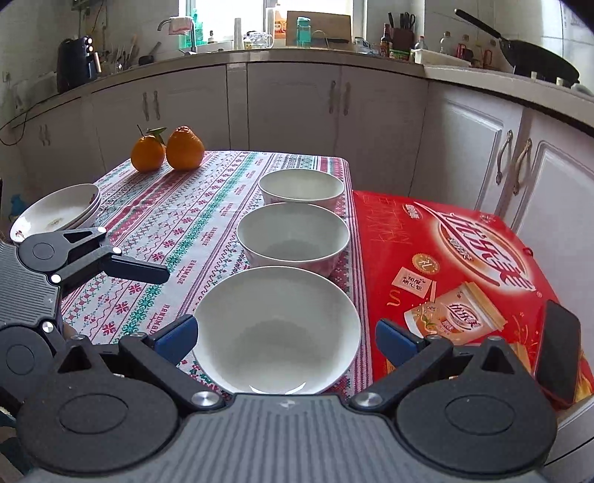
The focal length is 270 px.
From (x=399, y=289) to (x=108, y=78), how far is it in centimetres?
145.5

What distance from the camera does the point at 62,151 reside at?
1150 mm

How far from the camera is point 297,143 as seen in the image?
44.69 inches

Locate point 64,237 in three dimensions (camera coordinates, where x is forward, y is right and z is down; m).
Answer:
(0.161, -0.170, -0.014)

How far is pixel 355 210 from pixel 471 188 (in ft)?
1.734

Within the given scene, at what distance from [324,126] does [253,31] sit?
0.808 meters

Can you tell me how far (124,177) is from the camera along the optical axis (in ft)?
1.739

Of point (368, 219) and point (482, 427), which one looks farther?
point (368, 219)

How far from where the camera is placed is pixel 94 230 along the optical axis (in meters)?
0.186

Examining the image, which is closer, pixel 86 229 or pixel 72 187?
pixel 86 229

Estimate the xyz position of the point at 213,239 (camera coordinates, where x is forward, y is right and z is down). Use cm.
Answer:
(34.4, -9.4, -2.1)

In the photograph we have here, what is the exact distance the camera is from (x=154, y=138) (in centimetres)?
51.1

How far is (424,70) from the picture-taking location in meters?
0.821

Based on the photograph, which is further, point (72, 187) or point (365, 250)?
point (72, 187)

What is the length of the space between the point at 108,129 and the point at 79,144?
253 millimetres

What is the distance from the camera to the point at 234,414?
0.163 feet

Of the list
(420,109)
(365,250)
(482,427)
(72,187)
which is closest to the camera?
(482,427)

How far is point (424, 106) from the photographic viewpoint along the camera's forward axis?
3.126 feet

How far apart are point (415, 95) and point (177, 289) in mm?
1169

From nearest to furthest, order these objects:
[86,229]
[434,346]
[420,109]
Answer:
[434,346] → [86,229] → [420,109]

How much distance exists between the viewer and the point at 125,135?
1.117 m

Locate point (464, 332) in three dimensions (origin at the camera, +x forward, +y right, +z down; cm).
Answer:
(24.4, 19.0, 8.2)

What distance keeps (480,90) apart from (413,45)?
832 millimetres
